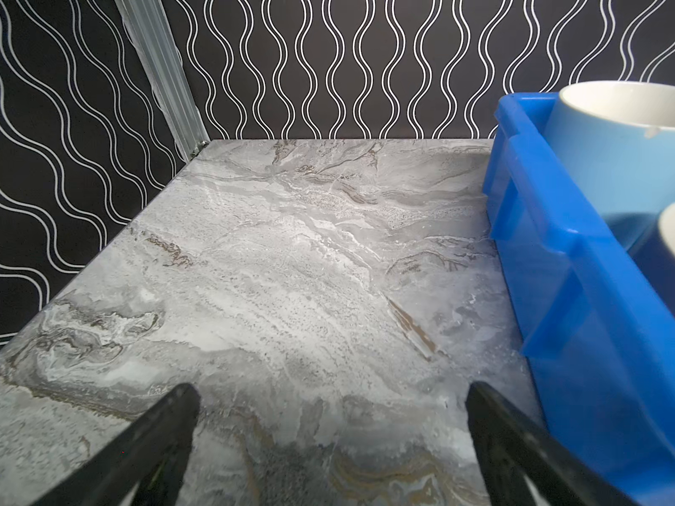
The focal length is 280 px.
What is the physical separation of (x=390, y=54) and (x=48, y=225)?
0.444 metres

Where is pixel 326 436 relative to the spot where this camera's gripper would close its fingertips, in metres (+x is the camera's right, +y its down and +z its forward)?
(-0.004, 0.046, 0.061)

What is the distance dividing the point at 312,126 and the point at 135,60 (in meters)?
0.255

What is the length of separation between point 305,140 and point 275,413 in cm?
35.6

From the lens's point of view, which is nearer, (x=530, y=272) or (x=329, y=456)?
(x=329, y=456)

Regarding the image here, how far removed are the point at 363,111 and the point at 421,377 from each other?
37.2cm

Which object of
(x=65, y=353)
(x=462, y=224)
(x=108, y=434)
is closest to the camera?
(x=108, y=434)

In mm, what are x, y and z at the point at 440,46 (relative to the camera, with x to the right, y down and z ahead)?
(136, -257, 363)

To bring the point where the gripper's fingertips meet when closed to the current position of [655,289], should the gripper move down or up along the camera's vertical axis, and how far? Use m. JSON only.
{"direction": "up", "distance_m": 0.032}

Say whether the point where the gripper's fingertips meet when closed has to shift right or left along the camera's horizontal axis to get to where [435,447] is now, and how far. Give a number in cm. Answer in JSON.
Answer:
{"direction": "right", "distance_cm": 5.2}

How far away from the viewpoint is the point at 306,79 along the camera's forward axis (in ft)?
1.335

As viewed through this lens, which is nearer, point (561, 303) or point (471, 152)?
point (561, 303)

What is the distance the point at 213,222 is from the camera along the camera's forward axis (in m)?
0.296

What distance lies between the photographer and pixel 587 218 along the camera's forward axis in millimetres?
117

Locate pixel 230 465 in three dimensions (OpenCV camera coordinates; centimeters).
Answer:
(-5.5, 10.3, 15.1)

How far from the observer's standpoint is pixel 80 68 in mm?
302

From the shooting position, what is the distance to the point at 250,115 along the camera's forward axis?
0.452m

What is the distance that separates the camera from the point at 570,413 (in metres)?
0.134

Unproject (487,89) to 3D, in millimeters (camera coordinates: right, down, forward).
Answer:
(210, -214, 387)

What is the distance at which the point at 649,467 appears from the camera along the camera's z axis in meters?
0.091

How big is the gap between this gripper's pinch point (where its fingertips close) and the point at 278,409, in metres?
0.088

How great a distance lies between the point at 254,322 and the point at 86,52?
359mm

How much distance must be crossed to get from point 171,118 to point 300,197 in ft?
0.951

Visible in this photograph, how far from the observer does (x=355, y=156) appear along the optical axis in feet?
1.239

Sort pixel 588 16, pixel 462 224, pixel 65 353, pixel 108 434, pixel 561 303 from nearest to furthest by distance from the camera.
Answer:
pixel 561 303 < pixel 108 434 < pixel 65 353 < pixel 462 224 < pixel 588 16

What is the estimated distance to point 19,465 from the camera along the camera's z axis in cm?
15.7

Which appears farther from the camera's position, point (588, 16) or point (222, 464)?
point (588, 16)
